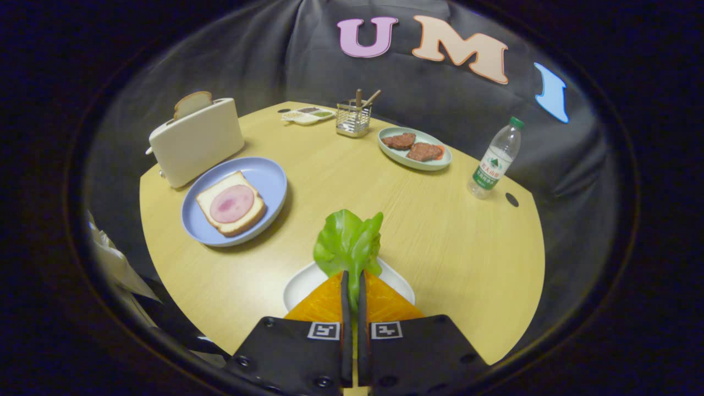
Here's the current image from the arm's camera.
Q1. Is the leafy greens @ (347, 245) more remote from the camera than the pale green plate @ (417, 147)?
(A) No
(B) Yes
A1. A

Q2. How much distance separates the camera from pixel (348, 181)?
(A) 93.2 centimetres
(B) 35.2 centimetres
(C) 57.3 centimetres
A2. B

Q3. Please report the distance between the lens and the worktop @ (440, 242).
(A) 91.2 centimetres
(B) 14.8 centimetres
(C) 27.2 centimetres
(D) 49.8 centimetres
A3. C

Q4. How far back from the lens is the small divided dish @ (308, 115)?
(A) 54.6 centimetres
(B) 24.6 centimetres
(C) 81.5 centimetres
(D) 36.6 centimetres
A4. A

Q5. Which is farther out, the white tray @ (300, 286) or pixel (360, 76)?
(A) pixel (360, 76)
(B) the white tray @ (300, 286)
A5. A

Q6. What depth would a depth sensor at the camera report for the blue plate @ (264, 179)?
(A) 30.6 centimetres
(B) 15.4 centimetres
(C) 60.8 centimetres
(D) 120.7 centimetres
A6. A

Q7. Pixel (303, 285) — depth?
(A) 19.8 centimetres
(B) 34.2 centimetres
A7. A

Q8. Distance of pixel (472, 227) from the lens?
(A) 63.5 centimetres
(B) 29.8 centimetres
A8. B

